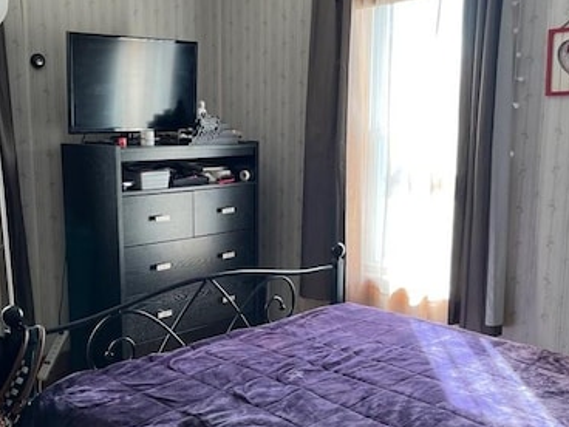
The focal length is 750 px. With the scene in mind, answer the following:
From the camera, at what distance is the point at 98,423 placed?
1.96 m

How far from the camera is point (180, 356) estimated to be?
2496 mm

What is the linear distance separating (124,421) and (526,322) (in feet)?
7.55

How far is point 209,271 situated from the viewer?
4.32 meters

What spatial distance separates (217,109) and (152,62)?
0.86 m

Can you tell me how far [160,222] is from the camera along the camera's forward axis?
400 centimetres

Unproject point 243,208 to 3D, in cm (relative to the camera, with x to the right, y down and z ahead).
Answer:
(-24, -3, 444)

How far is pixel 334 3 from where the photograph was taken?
4.12 meters

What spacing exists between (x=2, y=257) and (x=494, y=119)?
2.52m

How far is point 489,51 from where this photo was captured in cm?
349

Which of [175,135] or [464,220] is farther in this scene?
[175,135]

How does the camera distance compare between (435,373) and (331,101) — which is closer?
(435,373)

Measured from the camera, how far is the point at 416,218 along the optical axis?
394 cm

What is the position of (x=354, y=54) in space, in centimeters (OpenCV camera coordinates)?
(38, -85, 413)

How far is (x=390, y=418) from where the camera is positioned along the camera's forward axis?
6.59 feet

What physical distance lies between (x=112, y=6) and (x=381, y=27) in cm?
155

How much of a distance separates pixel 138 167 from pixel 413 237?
5.05 feet

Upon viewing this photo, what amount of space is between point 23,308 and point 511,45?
272 cm

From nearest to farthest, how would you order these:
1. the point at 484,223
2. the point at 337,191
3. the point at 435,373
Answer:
the point at 435,373 → the point at 484,223 → the point at 337,191

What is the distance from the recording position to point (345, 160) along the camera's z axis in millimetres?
4173

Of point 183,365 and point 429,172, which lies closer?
point 183,365

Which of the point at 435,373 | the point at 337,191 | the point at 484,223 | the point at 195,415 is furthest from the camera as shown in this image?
the point at 337,191

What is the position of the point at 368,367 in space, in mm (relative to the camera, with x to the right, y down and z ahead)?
(274, 501, 2425)
